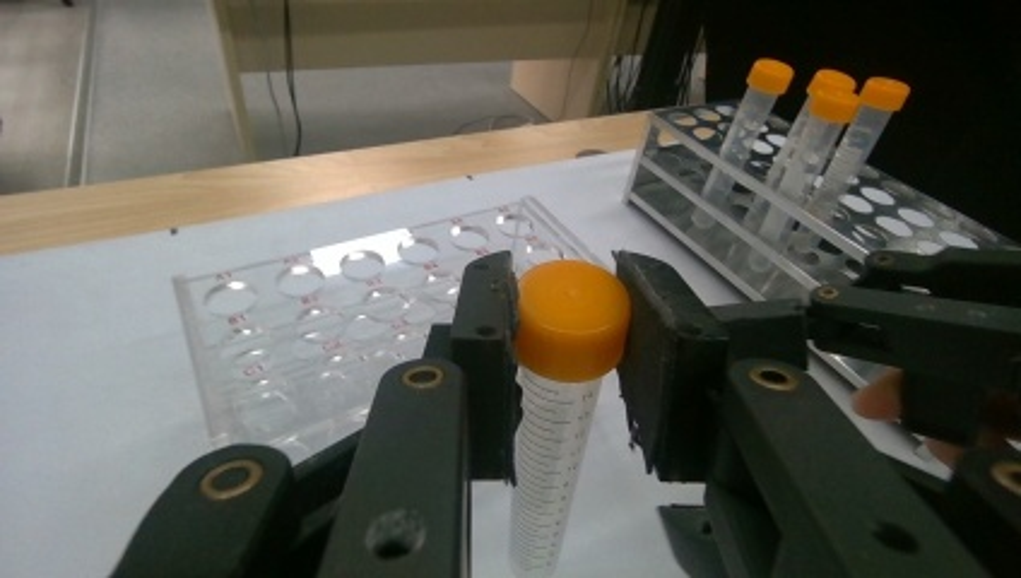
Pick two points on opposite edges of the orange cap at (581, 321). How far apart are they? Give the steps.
Real size ≈ 1.9 cm
Opposite edges: (520, 318), (628, 324)
Size in pixels = sqrt((628 - 520)^2 + (324 - 318)^2) = 108 px
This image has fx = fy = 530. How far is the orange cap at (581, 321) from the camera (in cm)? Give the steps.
Distance = focal length * real size / size in pixels = 530 * 1.9 / 108 = 9.3 cm
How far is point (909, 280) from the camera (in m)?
0.152
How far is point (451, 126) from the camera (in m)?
1.978
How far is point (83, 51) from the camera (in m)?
2.128
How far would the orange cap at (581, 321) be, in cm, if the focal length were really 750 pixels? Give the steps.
Distance = focal length * real size / size in pixels = 750 * 1.9 / 108 = 13.2 cm
